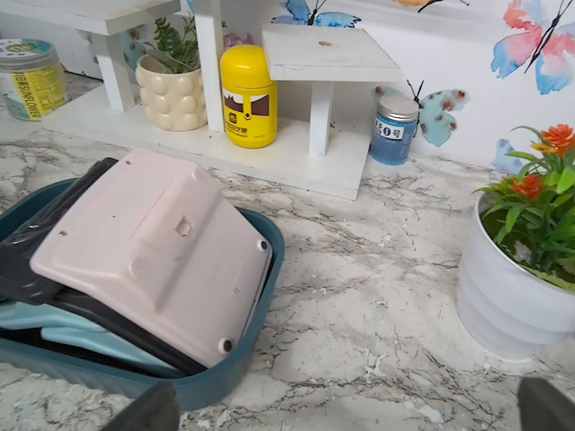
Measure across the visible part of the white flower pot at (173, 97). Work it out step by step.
True size ≈ 8.6 cm
Edges: (140, 96), (203, 88)
Size in the image = √((203 − 140)² + (96 − 88)²) = 64 px
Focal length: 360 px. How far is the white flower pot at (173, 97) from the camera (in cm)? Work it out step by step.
Depth = focal length × true size / size in the image = 360 × 8.6 / 64 = 48.4 cm
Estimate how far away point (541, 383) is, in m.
0.092
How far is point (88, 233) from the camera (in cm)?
22.3
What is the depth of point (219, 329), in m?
0.259
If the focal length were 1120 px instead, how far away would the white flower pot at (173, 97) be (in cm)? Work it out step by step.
Depth = focal length × true size / size in the image = 1120 × 8.6 / 64 = 150.5 cm
